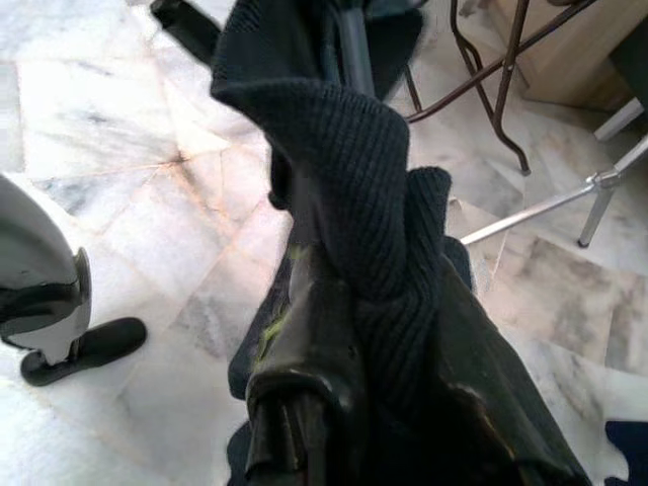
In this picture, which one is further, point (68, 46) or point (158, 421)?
point (68, 46)

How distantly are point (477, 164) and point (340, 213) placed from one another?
49.12 inches

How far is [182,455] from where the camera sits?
661 mm

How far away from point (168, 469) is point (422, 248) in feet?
2.419

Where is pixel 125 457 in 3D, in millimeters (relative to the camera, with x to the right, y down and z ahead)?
(-313, 346, 638)

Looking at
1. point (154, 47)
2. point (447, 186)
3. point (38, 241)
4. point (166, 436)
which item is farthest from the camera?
point (154, 47)

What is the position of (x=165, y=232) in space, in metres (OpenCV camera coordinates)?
(-0.327, -0.012, 0.840)

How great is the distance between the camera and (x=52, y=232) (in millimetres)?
347

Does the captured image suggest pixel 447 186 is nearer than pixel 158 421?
Yes

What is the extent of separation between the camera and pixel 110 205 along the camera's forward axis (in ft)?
2.744

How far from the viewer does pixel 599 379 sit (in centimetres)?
96.0

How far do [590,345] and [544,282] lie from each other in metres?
0.181

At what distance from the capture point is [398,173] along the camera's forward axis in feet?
0.199

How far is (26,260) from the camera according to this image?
326 mm

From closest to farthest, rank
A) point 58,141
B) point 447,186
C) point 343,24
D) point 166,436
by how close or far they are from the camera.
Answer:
point 447,186, point 343,24, point 166,436, point 58,141

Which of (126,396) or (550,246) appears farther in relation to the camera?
(550,246)

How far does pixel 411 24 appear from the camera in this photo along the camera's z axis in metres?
0.124

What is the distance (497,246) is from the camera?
1069 millimetres

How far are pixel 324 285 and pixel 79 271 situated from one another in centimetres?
43.2

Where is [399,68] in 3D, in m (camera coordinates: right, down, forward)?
(0.025, -0.055, 0.132)

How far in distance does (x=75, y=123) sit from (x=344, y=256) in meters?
1.049

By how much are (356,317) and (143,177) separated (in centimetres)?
92.8

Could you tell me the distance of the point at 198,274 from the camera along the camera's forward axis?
32.18 inches
